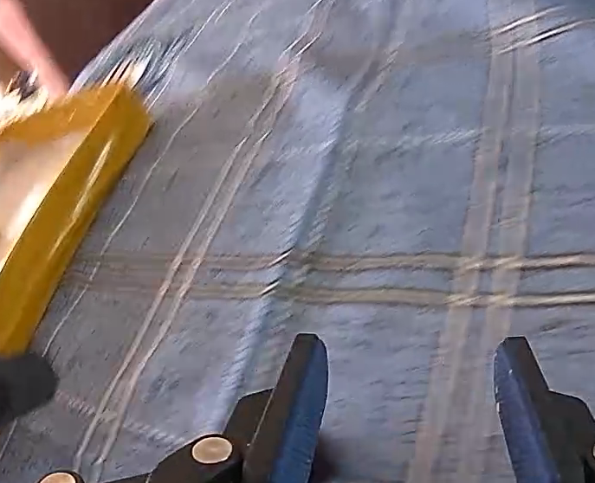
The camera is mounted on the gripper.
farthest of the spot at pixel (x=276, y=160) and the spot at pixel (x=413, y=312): the spot at pixel (x=276, y=160)
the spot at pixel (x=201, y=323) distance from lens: 0.235 m
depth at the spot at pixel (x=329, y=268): 0.218 m
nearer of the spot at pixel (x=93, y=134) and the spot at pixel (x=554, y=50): the spot at pixel (x=554, y=50)
